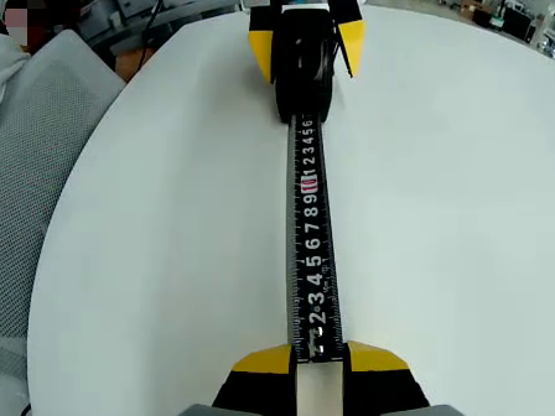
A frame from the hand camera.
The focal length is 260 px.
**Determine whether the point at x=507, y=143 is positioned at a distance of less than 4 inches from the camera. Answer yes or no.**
No.

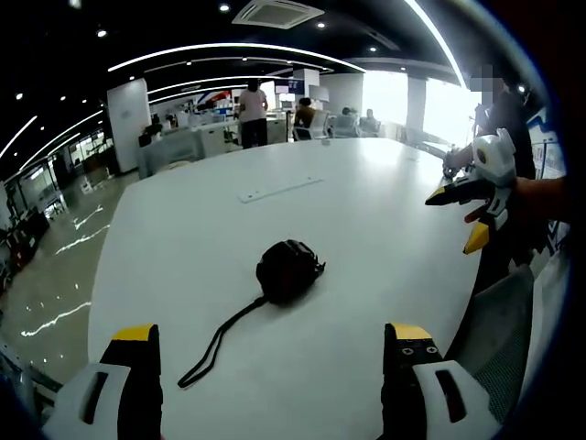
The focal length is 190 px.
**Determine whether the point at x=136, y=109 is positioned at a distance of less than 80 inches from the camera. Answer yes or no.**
No.

